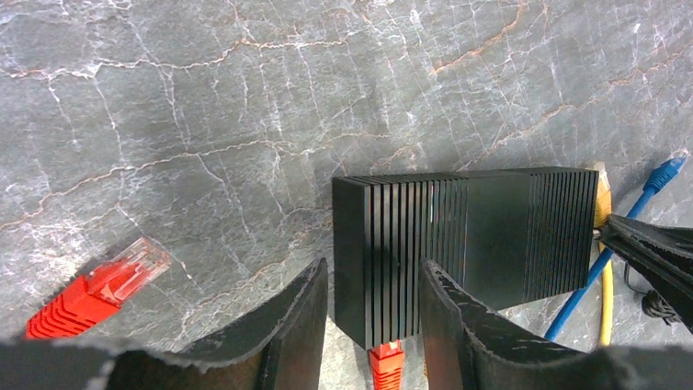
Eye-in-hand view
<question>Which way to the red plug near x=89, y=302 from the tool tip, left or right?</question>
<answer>Left</answer>
